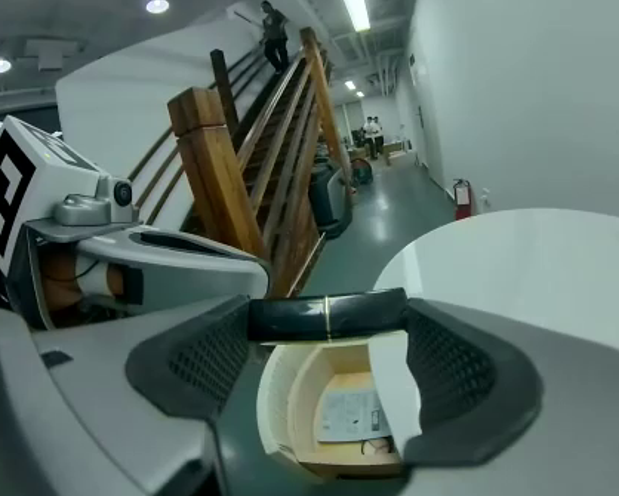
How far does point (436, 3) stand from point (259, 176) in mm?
1744

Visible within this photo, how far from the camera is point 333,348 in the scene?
0.440 meters

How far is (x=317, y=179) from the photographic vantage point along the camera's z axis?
197.8cm

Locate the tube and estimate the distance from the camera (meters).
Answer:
(305, 317), 0.102 meters

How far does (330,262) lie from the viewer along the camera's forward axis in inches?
76.73

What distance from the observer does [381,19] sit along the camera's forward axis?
175.2cm

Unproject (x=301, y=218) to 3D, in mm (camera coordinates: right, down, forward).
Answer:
(-67, -234, 1789)

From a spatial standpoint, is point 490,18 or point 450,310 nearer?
point 450,310

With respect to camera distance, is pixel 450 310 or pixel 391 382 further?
pixel 391 382

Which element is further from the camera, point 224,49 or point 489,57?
point 224,49

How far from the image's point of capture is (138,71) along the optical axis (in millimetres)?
1500

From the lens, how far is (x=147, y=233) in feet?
0.474

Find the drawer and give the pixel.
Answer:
(279, 412)

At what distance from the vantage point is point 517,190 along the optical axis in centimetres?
75.3

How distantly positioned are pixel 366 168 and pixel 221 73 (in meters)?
2.677

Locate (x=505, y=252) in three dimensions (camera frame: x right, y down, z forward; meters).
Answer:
(0.316, 0.024, 0.295)

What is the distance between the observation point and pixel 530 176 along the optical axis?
2.039 ft

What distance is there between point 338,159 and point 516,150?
204.5 cm

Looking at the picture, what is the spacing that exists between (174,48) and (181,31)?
1.112ft
